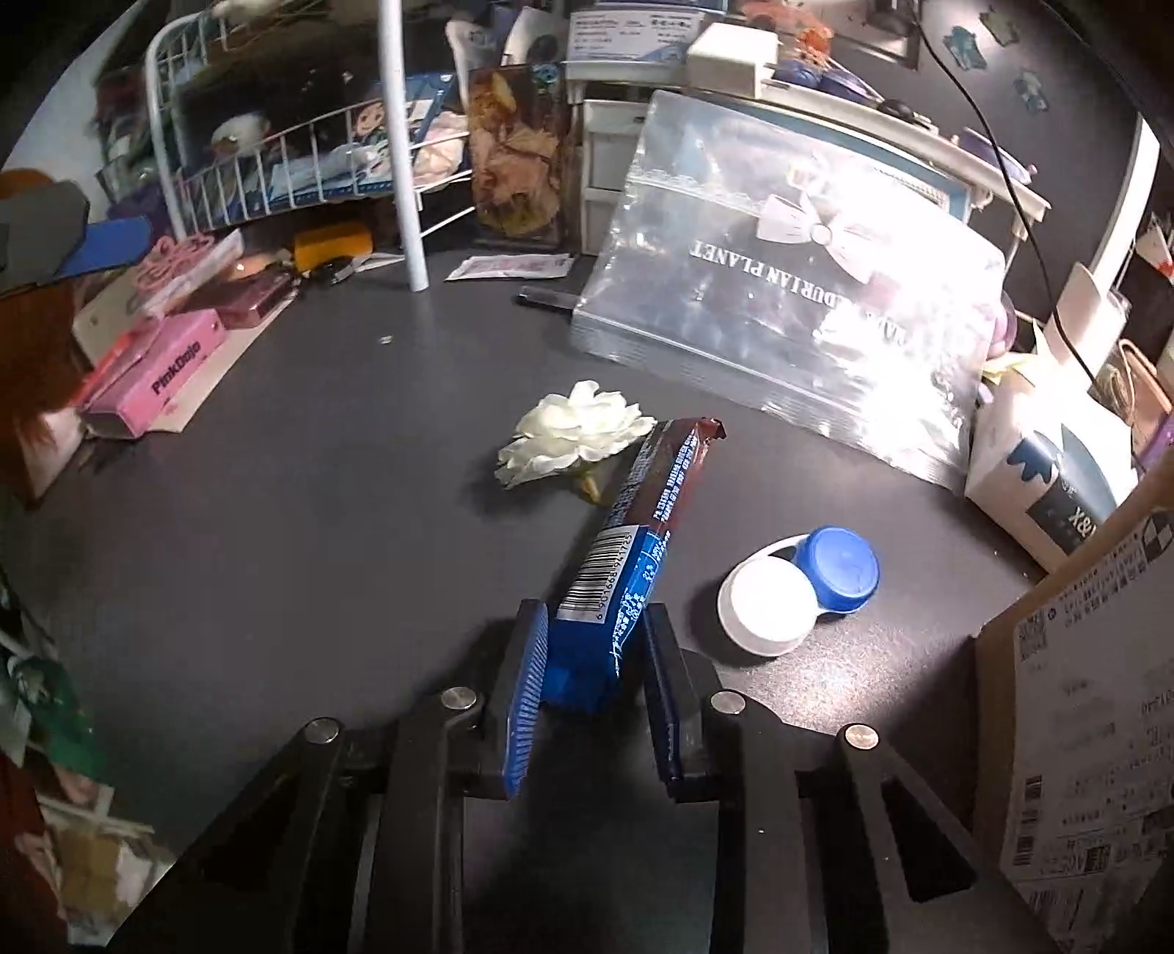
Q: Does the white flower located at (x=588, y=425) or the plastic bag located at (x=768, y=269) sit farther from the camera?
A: plastic bag
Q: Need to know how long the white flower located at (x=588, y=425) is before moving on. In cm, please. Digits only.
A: 4.7
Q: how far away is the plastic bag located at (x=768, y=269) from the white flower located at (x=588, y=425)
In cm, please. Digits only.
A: 14.2
